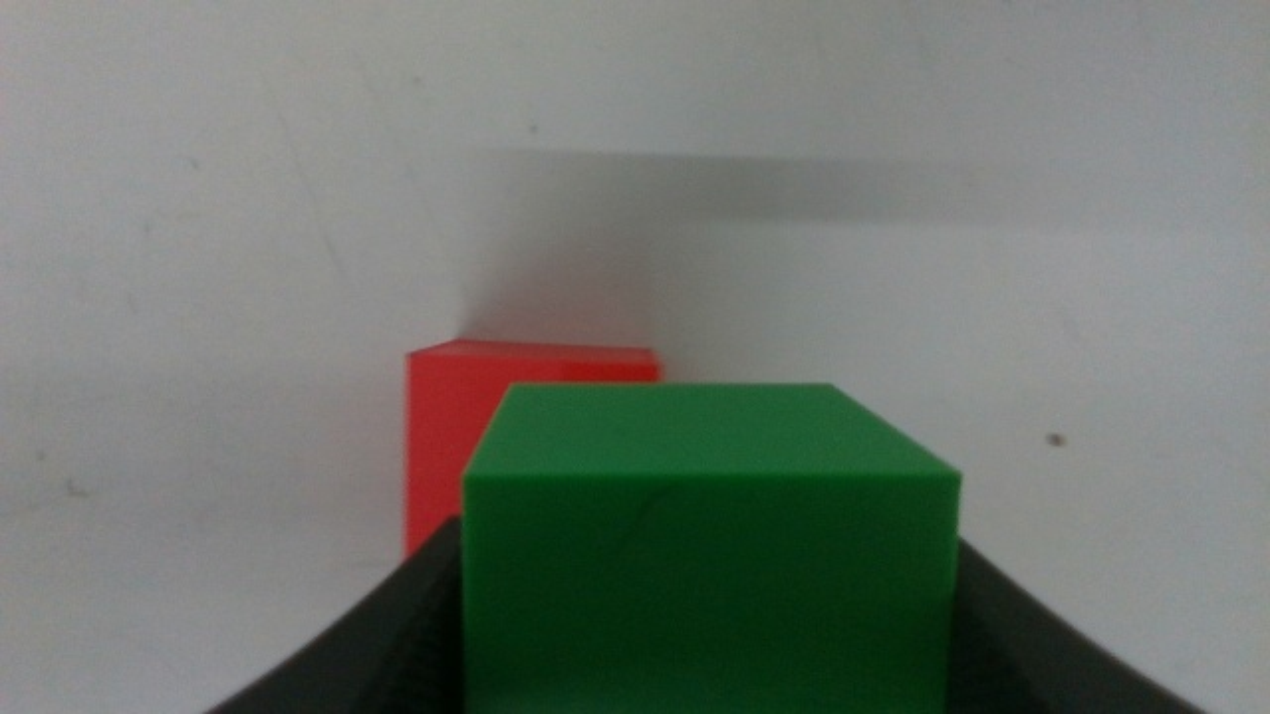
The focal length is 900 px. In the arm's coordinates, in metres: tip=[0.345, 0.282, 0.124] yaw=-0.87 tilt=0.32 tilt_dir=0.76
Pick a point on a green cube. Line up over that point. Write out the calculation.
Green cube: pixel (707, 540)
Spot straight below the gripper: (685, 594)
Gap right in the picture ≈ 0.002 m
Gap up in the picture ≈ 0.013 m
Picture right, in the arm's axes = (cos(yaw), sin(yaw)) = (cos(-0.87), sin(-0.87)) = (0.645, -0.764)
Picture up, in the arm's axes = (-sin(yaw), cos(yaw)) = (0.764, 0.645)
Move = gap right × picture right + gap up × picture up = 0.002 × (0.645, -0.764) + 0.013 × (0.764, 0.645) = (0.011, 0.007) m
Goal = tip + move = (0.345, 0.282) + (0.011, 0.007) = (0.356, 0.289) m
Distance to move = √(0.011² + 0.007²) = 0.013 m
Lined up to begin with (within 0.02 m)? 0.013 < 0.02, so yes
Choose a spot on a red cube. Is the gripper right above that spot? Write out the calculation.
Red cube: pixel (443, 433)
Spot straight below the gripper: (685, 594)
Gap right in the picture ≈ -0.050 m
Gap up in the picture ≈ 0.012 m
Picture right, in the arm's axes = (cos(yaw), sin(yaw)) = (cos(-0.87), sin(-0.87)) = (0.645, -0.764)
Picture up, in the arm's axes = (-sin(yaw), cos(yaw)) = (0.764, 0.645)
Move = gap right × picture right + gap up × picture up = -0.050 × (0.645, -0.764) + 0.012 × (0.764, 0.645) = (-0.023, 0.046) m
Goal = tip + move = (0.345, 0.282) + (-0.023, 0.046) = (0.322, 0.328) m
Distance to move = √((-0.023)² + 0.046²) = 0.051 m
Lined up (within 0.02 m)? 0.051 ≥ 0.02, so no
